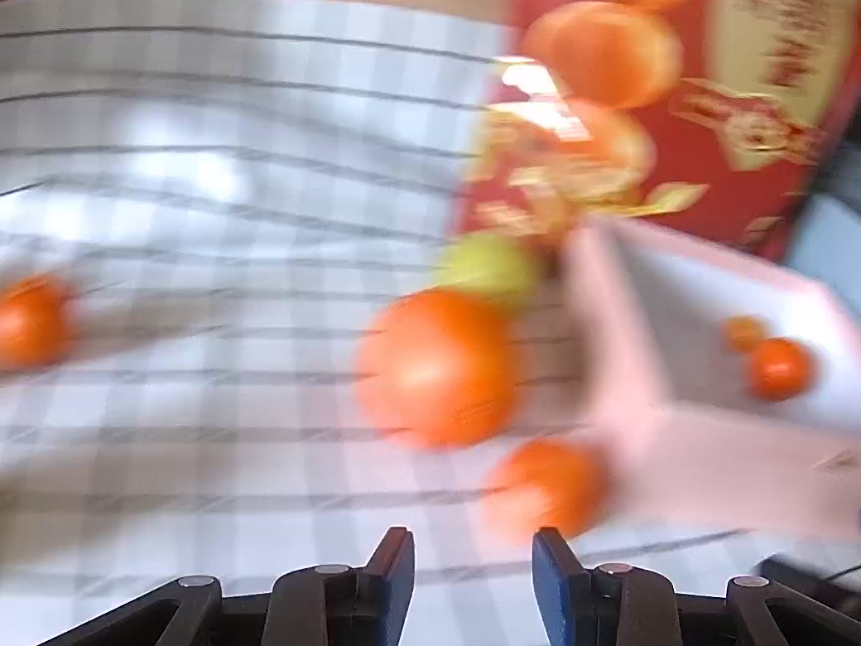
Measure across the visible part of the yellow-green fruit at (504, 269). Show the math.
Physical size ≈ 5.7 cm
Edge pixels: (443, 253), (541, 280)
Size in the image = √((541 − 443)² + (280 − 253)²) = 102 px
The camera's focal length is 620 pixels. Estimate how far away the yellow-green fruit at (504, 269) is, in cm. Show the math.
Depth = focal length × physical size / size in the image = 620 × 5.7 / 102 = 34.6 cm
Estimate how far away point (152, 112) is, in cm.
32.1
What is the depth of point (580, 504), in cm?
23.9
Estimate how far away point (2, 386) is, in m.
0.240
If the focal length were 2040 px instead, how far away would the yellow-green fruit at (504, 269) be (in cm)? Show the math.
Depth = focal length × physical size / size in the image = 2040 × 5.7 / 102 = 114.0 cm
